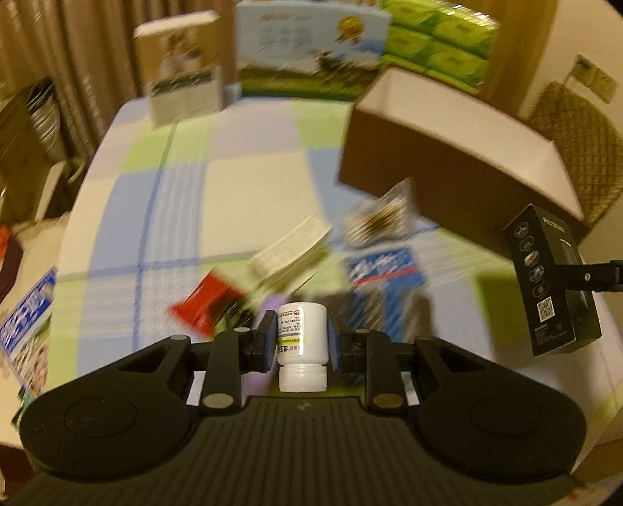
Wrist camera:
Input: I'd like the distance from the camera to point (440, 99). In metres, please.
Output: 0.436m
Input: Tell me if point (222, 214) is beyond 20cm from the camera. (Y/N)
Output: Y
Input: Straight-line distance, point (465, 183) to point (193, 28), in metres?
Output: 0.451m
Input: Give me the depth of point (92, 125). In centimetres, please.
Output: 111.2cm
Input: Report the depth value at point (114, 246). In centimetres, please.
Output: 30.0cm
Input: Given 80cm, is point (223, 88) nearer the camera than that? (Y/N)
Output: Y
